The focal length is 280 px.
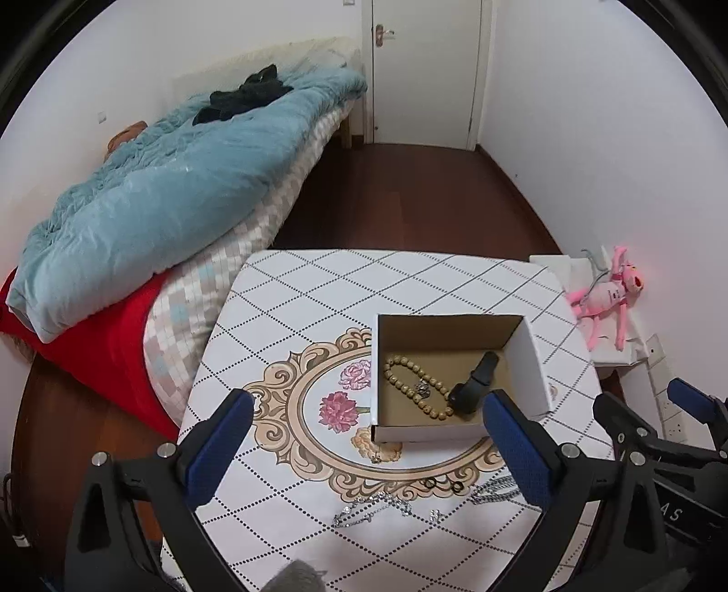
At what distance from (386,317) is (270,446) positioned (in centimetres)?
19.0

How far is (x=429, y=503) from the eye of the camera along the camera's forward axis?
8.97 inches

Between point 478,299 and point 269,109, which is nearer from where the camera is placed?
point 478,299

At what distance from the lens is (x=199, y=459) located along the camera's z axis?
64 millimetres

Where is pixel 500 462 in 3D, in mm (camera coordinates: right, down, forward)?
(148, 169, 249)

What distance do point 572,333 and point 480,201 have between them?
1303 mm

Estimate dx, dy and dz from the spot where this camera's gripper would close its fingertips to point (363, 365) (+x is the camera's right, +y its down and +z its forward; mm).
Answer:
(-3, 33, 200)

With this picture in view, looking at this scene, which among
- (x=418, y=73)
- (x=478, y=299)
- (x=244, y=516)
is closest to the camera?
(x=244, y=516)

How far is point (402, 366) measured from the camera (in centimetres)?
32.6

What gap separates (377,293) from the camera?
40.0 centimetres

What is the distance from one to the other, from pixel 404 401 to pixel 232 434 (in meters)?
0.24

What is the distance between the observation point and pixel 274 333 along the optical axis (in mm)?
360

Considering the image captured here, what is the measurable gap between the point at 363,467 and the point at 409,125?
2.31m

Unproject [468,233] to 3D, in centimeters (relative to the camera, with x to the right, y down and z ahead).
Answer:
(48.6, -35.7, 123.0)

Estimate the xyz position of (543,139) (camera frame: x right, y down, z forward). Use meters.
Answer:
(0.902, -0.866, 1.011)

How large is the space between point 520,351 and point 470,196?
1425 mm

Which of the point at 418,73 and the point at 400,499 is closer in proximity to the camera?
the point at 400,499

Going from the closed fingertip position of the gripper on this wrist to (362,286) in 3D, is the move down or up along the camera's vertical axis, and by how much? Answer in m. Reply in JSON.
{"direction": "up", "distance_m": 0.069}

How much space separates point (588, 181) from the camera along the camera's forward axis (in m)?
0.76

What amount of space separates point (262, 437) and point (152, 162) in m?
1.01

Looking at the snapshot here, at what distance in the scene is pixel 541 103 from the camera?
92.0cm

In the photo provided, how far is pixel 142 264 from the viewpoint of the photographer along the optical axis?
1.023 feet

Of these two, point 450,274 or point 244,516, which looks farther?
point 450,274

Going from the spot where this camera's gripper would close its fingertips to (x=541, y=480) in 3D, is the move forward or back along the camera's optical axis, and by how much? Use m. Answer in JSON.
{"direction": "back", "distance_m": 0.072}

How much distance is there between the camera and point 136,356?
30.3 cm

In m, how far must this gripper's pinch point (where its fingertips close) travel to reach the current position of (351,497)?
0.19

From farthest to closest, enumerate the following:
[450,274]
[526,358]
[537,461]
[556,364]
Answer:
1. [450,274]
2. [556,364]
3. [526,358]
4. [537,461]
